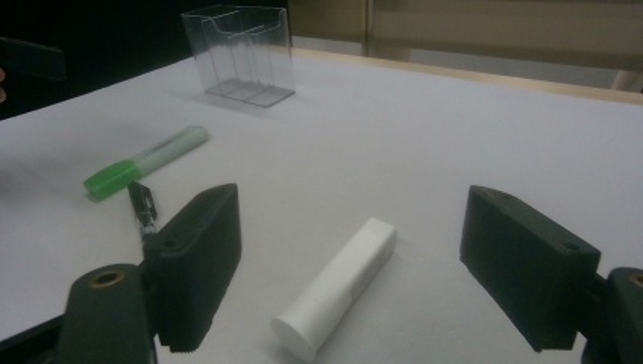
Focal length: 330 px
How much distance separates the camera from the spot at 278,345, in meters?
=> 0.170 m, roughly.
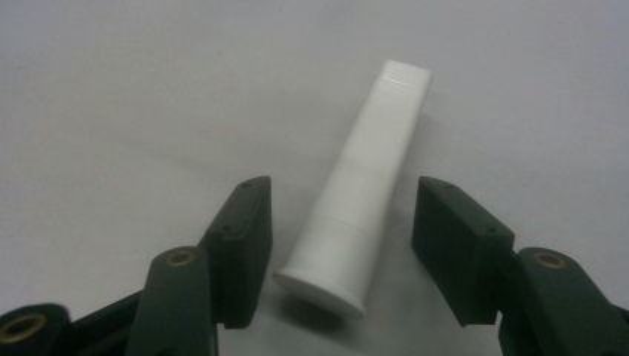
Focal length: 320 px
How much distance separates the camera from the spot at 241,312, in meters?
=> 0.068 m, roughly.
